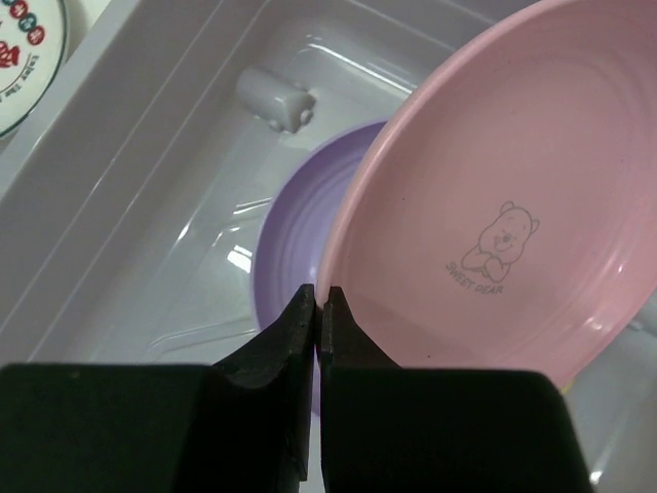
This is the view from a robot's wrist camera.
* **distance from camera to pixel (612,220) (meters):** 0.187
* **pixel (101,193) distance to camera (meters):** 0.229
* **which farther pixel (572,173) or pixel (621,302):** pixel (621,302)
